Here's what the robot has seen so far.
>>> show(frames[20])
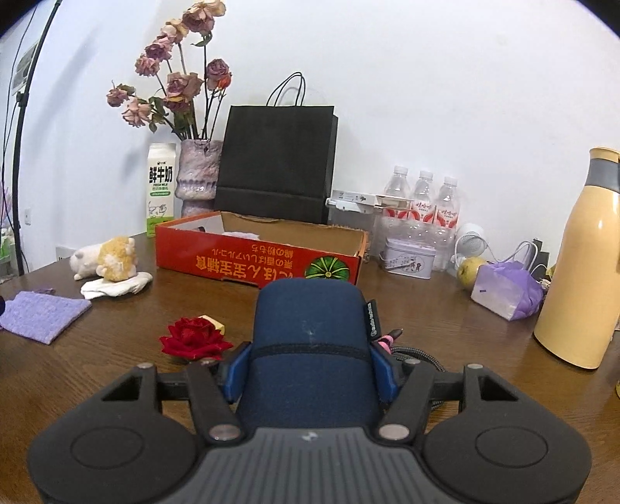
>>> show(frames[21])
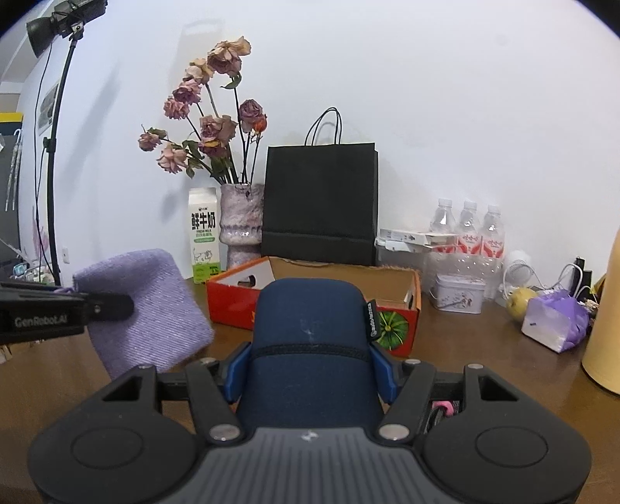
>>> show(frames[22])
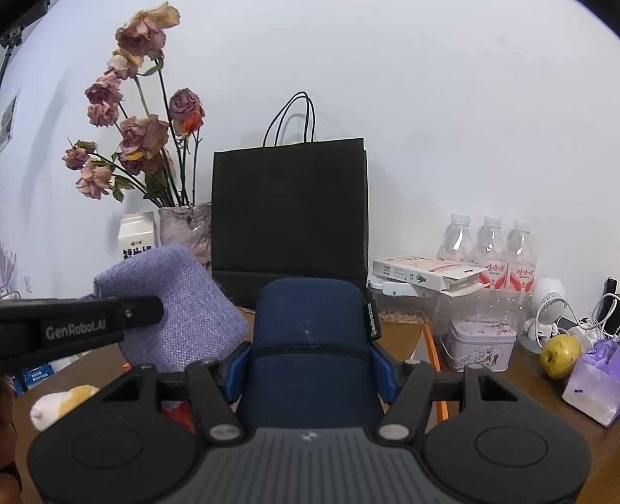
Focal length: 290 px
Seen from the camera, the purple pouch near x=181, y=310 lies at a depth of 186 millimetres.
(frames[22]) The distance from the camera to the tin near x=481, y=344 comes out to 356 millimetres.
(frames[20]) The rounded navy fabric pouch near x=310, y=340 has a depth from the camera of 123 millimetres.
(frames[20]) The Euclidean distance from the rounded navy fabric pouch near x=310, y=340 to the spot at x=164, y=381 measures 64 millimetres.
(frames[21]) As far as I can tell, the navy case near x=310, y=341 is 124 millimetres from the camera.
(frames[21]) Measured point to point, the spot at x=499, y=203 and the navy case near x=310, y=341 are 659 millimetres apart.
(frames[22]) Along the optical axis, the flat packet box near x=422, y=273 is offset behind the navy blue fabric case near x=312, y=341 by 237 millimetres.
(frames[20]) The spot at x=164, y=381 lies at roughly 84 millimetres from the camera.
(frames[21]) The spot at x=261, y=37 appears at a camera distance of 622 millimetres.
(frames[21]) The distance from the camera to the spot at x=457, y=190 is 590 millimetres.
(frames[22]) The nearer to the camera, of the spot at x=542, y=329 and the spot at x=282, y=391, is the spot at x=282, y=391.
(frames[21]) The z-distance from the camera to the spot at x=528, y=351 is 352 millimetres.
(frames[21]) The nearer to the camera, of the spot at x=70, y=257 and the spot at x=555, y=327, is the spot at x=555, y=327.
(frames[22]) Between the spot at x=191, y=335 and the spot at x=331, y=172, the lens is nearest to the spot at x=191, y=335.
